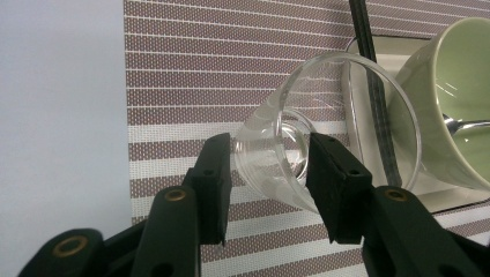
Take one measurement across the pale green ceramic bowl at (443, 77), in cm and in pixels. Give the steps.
Physical size: about 10.1 cm
Opposite edges: (443, 32), (443, 180)
Size in the image = 180 - 32 = 148 px
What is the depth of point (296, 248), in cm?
17.8
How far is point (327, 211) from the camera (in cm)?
8.5
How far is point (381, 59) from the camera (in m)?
0.227
